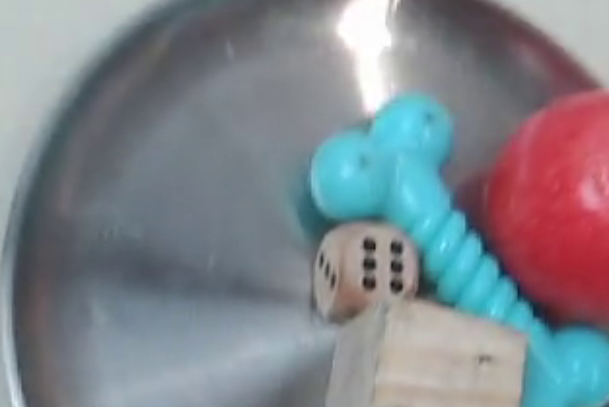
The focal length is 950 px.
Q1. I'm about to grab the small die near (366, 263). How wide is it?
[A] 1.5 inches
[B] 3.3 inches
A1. A

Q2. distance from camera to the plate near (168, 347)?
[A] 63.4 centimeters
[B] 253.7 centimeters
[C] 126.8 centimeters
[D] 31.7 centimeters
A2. D

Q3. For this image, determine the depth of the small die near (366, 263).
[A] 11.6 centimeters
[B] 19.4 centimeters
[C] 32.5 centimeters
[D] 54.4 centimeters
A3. C

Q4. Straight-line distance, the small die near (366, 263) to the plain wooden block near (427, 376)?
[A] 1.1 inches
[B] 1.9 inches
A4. B

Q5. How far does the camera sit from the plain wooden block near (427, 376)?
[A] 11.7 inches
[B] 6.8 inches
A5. A

